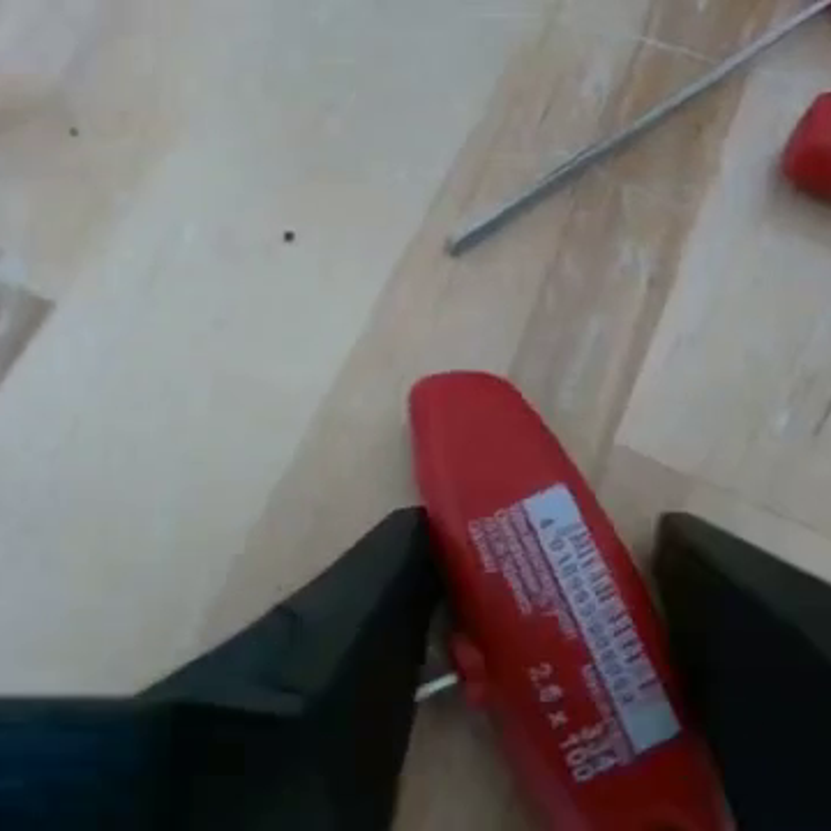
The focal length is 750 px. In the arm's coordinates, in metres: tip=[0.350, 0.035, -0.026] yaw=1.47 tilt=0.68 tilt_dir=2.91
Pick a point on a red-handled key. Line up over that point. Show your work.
Red-handled key: at (562, 642)
Going straight down, the gripper lands at: (548, 548)
Error right in the image ≈ -0.004 m
Error up in the image ≈ -0.014 m
Image right, in the arm's axes = (cos(yaw), sin(yaw)) = (cos(1.47), sin(1.47)) = (0.101, 0.995)
Image up, in the arm's axes = (-sin(yaw), cos(yaw)) = (-0.995, 0.101)
Move = error right × image right + error up × image up = -0.004 × (0.101, 0.995) + (-0.014) × (-0.995, 0.101) = (0.014, -0.005) m
New position = tip + move = (0.350, 0.035) + (0.014, -0.005) = (0.364, 0.030) m
Distance to move = √(0.014² + (-0.005)²) = 0.015 m
Lined up to begin with (within 0.02 m)? 0.015 < 0.02, so yes
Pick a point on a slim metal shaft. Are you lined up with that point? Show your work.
Slim metal shaft: at (612, 146)
Going straight down, the gripper lands at: (548, 548)
Error right in the image ≈ 0.011 m
Error up in the image ≈ 0.064 m
Image right, in the arm's axes = (cos(yaw), sin(yaw)) = (cos(1.47), sin(1.47)) = (0.101, 0.995)
Image up, in the arm's axes = (-sin(yaw), cos(yaw)) = (-0.995, 0.101)
Move = error right × image right + error up × image up = 0.011 × (0.101, 0.995) + 0.064 × (-0.995, 0.101) = (-0.063, 0.017) m
New position = tip + move = (0.350, 0.035) + (-0.063, 0.017) = (0.287, 0.052) m
Distance to move = √((-0.063)² + 0.017²) = 0.065 m
Lined up (within 0.02 m)? 0.065 ≥ 0.02, so no
